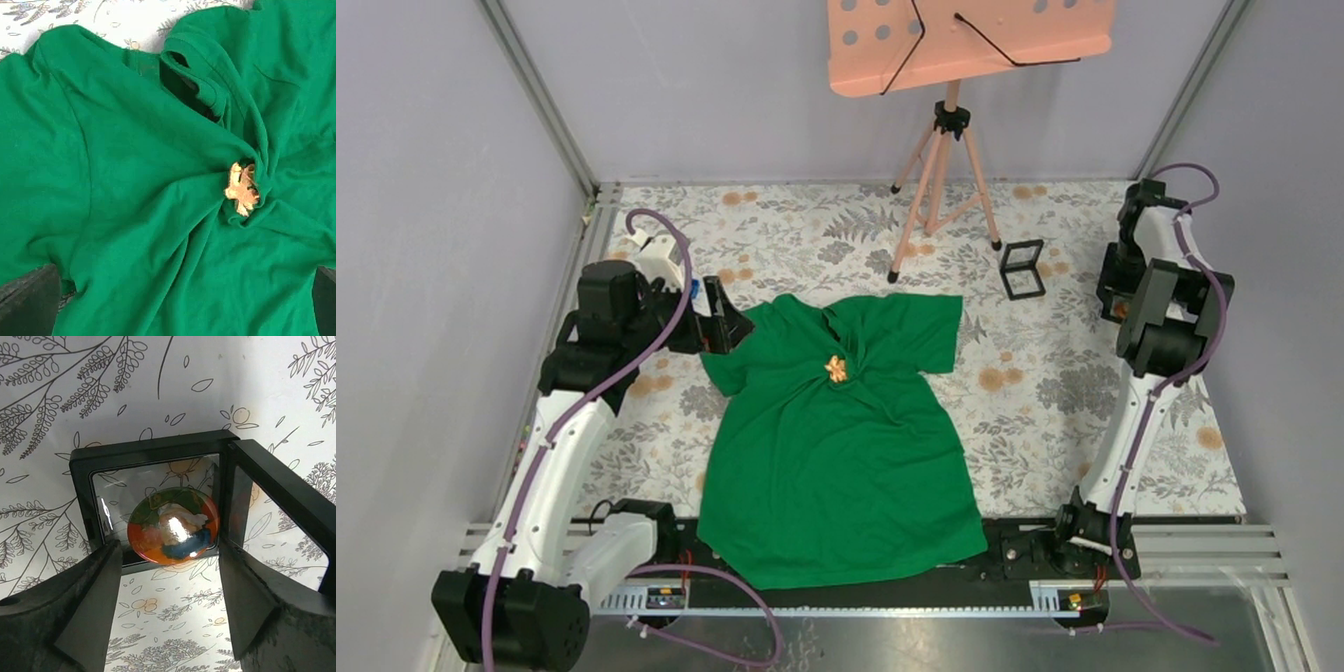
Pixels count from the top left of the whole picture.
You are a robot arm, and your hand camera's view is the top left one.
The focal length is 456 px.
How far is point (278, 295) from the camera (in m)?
0.40
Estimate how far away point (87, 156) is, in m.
0.35
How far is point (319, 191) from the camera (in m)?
0.44
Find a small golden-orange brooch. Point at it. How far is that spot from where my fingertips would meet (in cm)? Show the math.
Where the fingertips would meet: pixel (184, 279), depth ≈ 14.9 cm
Small golden-orange brooch: pixel (241, 188), depth ≈ 37.3 cm
Ahead = object depth − fingertip depth = 37.3 − 14.9 = 22.4 cm
Right of the fingertips ≈ 4.3 cm
Down from the fingertips ≈ -4.6 cm
Straight-line distance = √(ahead² + right² + down²) = √(22.4² + 4.3² + (-4.6)²) = 23.3 cm
